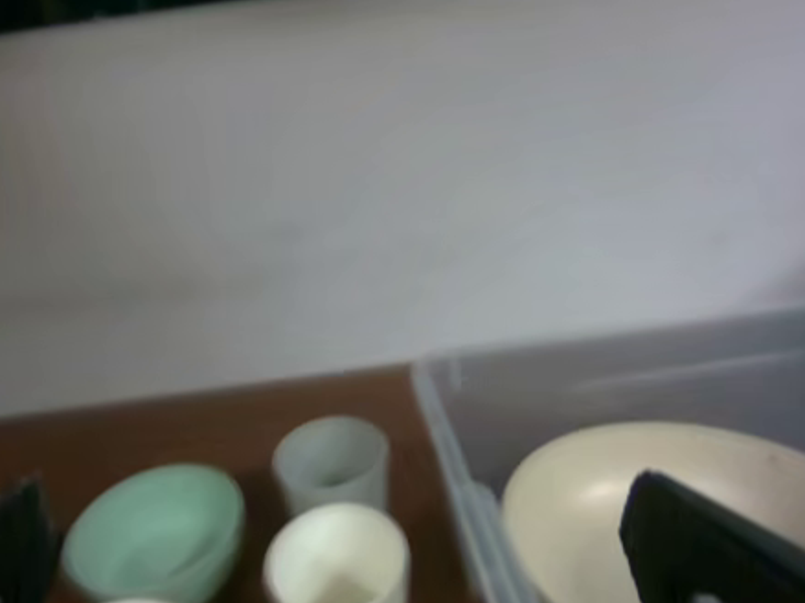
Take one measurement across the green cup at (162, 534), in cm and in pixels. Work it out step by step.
Real span ≈ 12.1 cm
Opposite edges: (72, 528), (239, 540)
Span in pixels = √((239 - 72)² + (540 - 528)²) = 167 px
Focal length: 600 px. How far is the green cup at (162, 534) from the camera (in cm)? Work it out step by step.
Distance from the camera = focal length × real span / span in pixels = 600 × 12.1 / 167 = 43.5 cm
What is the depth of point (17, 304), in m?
0.63
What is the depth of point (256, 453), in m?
0.56
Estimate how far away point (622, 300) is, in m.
0.66
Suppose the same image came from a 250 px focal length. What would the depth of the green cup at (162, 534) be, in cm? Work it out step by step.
Distance from the camera = focal length × real span / span in pixels = 250 × 12.1 / 167 = 18.1 cm
